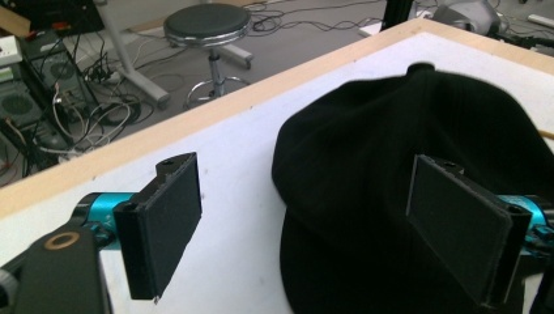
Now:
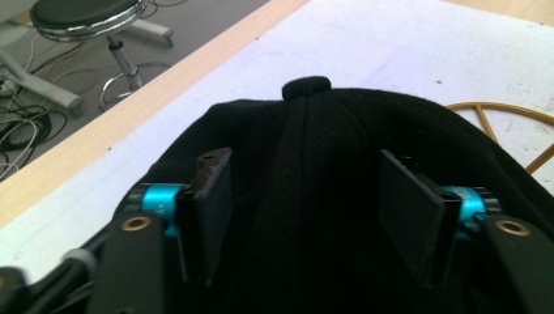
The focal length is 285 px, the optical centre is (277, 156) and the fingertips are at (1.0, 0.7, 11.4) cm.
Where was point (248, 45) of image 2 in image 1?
[348, 64]
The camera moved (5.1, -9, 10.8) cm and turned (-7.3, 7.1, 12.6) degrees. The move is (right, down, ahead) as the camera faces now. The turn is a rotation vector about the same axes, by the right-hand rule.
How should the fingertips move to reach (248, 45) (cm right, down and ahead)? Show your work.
Match in image 1: (348, 64)
Lens distortion: small
Corrected for the turn = (348, 64) rotated by (7.3, -7.1, -12.6) degrees = (288, 14)
Shift in x = 288 - 248 = 40 px
Pixels from centre = 288 - 277 = 11 px
Depth = (focal length * move right - pixels from centre * move ahead) / shift = (285 * 5.1 - 11 * 10.8) / 40 = (1453.5 - 118.8) / 40 = 1334.7 / 40 = 33.4 cm
Right of the camera: about -3.3 cm
Down from the camera: about -13.2 cm
Offset = (right, down, depth) - fingertips = (-3.3, -13.2, 33.4) - (1.0, 0.7, 11.4) = (-4.3, -13.9, 22.0) cm
Between the fingers? no
